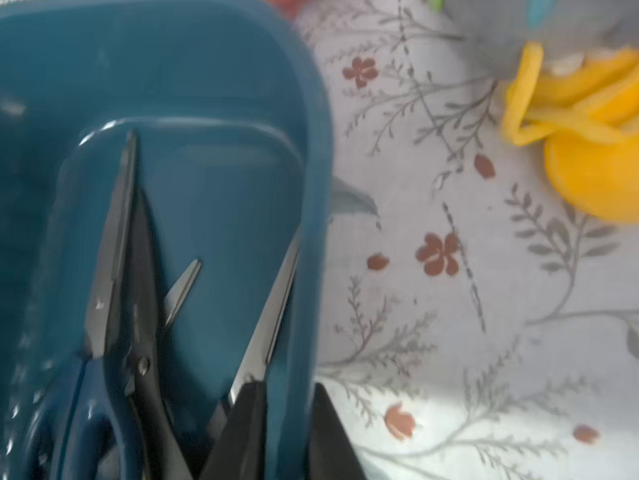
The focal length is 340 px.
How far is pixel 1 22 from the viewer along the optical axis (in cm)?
11.0

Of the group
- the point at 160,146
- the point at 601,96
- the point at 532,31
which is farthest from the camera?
the point at 160,146

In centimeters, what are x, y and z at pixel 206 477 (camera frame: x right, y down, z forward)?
(-2.2, 4.1, 6.4)

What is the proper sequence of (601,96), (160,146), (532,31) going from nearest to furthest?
(532,31), (601,96), (160,146)

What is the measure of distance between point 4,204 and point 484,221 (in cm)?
21.5

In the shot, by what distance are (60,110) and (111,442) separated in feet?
0.478

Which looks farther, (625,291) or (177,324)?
(177,324)

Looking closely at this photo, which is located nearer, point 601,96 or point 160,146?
point 601,96

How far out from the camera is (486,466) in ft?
0.430

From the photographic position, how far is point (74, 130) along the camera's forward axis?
0.524ft

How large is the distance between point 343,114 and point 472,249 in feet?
0.244

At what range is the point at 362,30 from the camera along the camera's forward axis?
152mm

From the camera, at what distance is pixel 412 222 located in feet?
0.464

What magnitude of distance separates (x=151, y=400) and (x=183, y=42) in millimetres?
133

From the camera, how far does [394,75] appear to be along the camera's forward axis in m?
0.148

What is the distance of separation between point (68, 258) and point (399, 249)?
0.540ft

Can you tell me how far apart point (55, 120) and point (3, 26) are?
4.7 cm

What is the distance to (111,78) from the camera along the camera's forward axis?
0.138 meters

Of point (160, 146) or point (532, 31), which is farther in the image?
point (160, 146)

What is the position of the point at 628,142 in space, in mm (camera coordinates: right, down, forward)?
(104, -32, 125)

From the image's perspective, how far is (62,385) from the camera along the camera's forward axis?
139mm

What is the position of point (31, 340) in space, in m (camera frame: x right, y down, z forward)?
(-0.146, 0.048, 0.158)

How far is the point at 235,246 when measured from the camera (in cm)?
15.0
